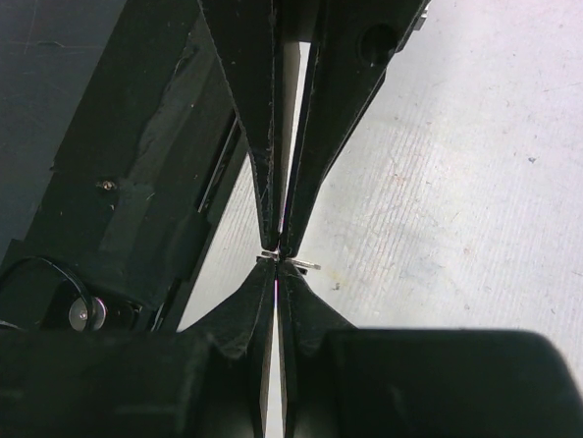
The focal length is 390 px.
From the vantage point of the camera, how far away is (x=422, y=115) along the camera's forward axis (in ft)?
1.066

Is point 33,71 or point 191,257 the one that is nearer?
point 191,257

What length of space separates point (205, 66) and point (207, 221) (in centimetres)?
13.7

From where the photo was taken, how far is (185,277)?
313 mm

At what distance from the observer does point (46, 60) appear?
1.123ft

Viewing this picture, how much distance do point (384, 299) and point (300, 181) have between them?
21.4cm

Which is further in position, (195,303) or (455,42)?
(455,42)

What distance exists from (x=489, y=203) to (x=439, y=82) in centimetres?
11.0

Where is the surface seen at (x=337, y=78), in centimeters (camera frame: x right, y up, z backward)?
(1.1, 3.3, -9.2)

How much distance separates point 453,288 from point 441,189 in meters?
0.079

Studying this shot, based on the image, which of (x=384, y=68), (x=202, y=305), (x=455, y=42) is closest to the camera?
(x=384, y=68)

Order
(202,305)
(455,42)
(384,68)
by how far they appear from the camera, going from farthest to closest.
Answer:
(455,42), (202,305), (384,68)

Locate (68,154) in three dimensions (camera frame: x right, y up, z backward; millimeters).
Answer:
(-193, 56, -327)

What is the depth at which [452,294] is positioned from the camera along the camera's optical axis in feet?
0.990

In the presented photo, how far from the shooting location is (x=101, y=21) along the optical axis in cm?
34.6

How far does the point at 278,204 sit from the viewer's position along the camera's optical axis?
0.126 m

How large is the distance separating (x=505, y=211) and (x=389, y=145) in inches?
4.19

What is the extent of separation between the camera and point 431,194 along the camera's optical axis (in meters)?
0.314

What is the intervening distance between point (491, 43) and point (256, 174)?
315mm

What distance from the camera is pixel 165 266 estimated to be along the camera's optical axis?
1.026ft

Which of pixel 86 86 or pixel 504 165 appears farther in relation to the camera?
pixel 86 86

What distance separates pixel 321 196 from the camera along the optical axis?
0.317m

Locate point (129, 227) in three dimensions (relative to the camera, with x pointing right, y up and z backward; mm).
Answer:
(-135, -7, -317)
